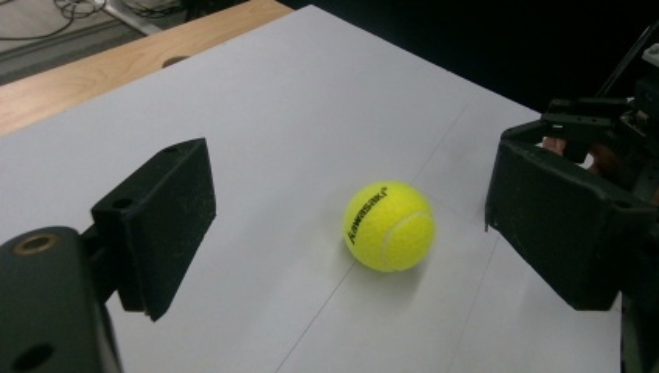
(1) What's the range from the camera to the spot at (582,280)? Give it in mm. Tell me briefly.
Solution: The distance between the lens and the spot at (582,280) is 71 millimetres.
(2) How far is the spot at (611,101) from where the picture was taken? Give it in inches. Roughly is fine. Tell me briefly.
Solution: The camera sees the spot at (611,101) at a depth of 11 inches.
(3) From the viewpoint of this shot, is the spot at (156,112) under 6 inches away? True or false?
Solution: false
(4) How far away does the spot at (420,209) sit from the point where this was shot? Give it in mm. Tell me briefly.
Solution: Measured from the camera, the spot at (420,209) is 232 millimetres away.
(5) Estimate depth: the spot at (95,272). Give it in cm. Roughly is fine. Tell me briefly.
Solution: Relative to the camera, the spot at (95,272) sits at a depth of 6 centimetres.
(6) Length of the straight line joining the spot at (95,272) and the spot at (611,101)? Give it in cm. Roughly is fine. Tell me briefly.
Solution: Taking depth into account, the spot at (95,272) and the spot at (611,101) are 37 centimetres apart.
